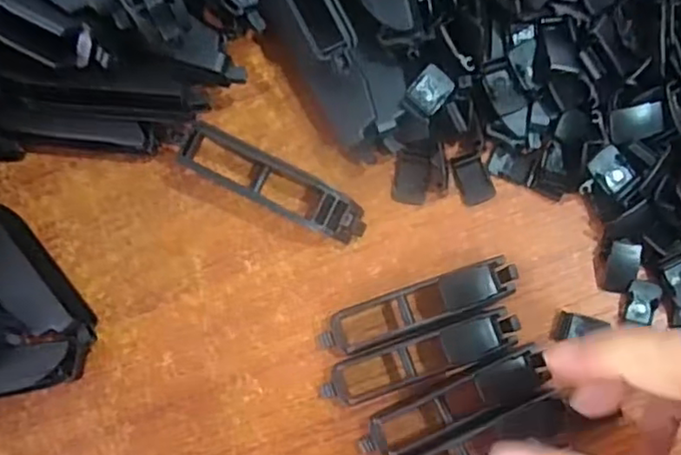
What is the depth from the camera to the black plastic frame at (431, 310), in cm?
24.2
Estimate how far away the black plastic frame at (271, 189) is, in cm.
24.3
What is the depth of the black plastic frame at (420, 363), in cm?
24.1
